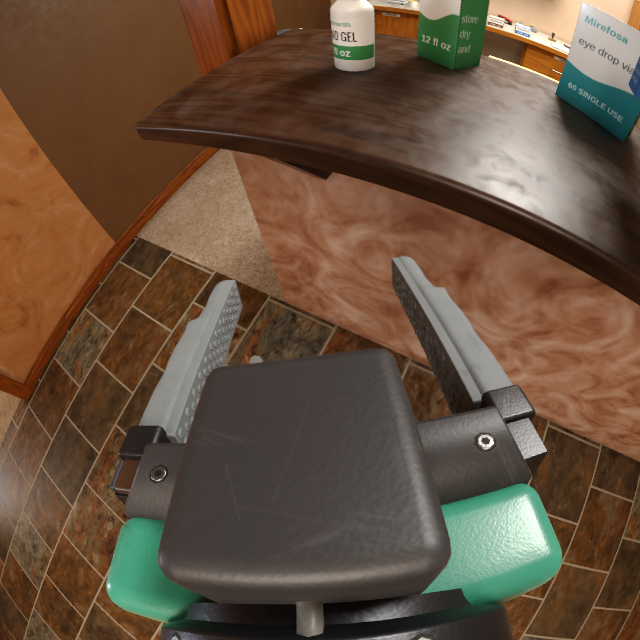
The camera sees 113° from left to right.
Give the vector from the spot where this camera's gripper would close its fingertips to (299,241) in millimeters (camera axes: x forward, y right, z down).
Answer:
(786, -59, -216)

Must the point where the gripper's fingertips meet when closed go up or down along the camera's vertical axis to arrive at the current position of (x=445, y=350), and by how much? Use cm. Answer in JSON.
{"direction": "down", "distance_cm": 2.9}

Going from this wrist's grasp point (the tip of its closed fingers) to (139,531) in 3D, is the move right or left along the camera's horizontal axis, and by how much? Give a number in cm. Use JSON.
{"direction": "left", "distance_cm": 3.1}

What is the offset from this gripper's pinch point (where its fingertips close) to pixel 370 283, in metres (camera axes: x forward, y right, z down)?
(0.791, 0.154, -0.089)

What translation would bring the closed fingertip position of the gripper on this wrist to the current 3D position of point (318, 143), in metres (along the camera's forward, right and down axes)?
(0.103, 0.001, -0.144)

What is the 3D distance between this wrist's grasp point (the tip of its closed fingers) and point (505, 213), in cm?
17.8

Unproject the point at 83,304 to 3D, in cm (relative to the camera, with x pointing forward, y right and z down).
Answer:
(157.2, -140.2, -9.2)

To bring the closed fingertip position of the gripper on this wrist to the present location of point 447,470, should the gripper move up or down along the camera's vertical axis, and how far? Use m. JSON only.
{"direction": "down", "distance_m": 0.047}

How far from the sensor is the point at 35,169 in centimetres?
98.6

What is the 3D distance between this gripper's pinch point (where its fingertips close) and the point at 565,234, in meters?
0.21

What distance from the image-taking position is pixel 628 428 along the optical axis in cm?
78.2

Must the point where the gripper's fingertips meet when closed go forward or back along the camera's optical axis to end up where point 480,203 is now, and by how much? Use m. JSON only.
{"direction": "forward", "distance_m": 0.065}

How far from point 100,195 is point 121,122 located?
42.0cm

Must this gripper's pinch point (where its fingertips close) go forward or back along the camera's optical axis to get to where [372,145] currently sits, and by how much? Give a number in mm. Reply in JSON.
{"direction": "forward", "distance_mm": 94}

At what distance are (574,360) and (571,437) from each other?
2.061 ft

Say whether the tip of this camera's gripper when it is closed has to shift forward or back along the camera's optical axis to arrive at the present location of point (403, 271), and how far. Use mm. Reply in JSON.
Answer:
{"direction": "back", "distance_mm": 22}

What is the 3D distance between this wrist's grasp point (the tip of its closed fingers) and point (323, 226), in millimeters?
701

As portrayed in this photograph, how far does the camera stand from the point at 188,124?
1.054ft

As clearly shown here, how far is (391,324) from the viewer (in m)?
1.12

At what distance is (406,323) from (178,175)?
5.733 feet
